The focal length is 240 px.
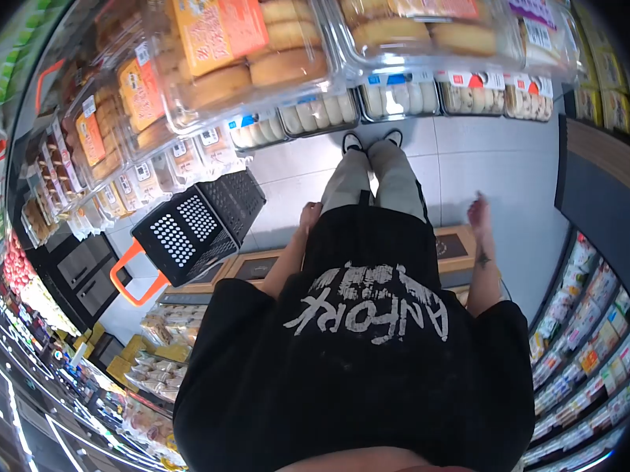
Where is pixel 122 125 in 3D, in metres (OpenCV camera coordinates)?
(-0.271, -0.164, 0.236)

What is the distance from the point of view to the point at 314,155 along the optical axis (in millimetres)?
1228

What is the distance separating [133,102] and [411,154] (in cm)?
115.1

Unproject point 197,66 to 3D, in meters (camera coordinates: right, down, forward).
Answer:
(-0.090, -0.137, 0.140)

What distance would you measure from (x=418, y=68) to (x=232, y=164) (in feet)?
1.692

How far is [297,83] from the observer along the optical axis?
0.517 feet

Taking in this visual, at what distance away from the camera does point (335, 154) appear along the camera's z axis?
1.213 m

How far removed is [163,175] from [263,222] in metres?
0.857

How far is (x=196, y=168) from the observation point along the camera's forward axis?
60.9 cm

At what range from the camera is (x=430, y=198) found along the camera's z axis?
47.30 inches

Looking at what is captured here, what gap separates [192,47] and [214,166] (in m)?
0.519

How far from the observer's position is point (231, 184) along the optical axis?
1.103 metres

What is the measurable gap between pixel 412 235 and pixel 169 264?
1087 millimetres

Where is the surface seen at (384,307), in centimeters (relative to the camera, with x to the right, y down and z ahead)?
(8.3, 8.4, 26.9)

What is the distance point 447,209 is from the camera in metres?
1.209

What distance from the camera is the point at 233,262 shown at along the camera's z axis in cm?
142.7

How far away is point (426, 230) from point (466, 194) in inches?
32.74

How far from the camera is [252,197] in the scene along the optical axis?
1256mm
